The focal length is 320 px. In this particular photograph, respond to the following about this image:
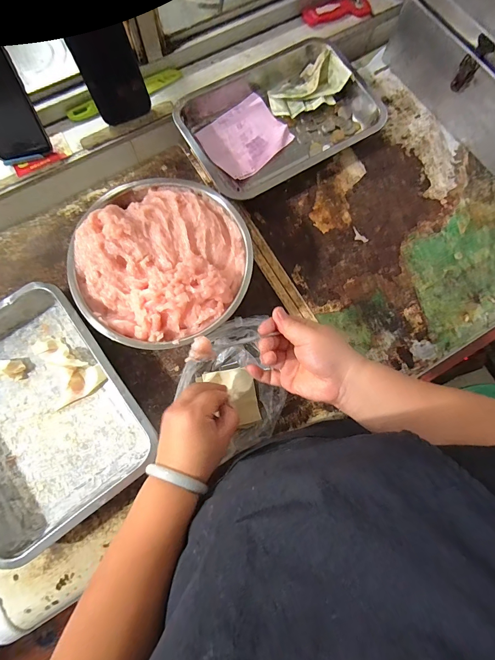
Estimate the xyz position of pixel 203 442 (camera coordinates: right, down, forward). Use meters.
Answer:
(-0.047, 0.121, 0.345)

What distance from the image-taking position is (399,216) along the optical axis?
537 millimetres

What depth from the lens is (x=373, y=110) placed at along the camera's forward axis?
53.2 cm

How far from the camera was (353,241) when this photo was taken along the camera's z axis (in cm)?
52.6

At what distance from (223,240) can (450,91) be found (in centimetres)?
46.4

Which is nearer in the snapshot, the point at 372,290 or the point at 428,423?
the point at 428,423

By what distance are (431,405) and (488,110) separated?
0.491m

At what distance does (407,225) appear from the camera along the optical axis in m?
0.533

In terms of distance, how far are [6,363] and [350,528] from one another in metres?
0.497

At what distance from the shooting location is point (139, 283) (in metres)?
0.412

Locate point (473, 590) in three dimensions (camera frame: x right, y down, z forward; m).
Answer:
(0.105, 0.121, 0.149)

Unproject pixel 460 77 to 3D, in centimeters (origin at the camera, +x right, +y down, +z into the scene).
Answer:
(32.8, -38.8, 49.5)

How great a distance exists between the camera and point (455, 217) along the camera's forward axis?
53.7 cm

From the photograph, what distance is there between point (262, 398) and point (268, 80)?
0.555 m

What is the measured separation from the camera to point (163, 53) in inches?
20.45

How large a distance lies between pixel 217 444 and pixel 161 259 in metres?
0.240

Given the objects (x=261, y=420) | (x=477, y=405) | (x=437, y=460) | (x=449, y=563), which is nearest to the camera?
(x=449, y=563)

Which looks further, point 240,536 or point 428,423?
point 428,423

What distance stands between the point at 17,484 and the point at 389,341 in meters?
0.571

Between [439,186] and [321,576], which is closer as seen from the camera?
[321,576]

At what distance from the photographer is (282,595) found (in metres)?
0.186

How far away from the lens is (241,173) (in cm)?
54.0

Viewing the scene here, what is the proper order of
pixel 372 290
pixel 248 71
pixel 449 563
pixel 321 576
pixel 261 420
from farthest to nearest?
pixel 248 71 → pixel 372 290 → pixel 261 420 → pixel 321 576 → pixel 449 563
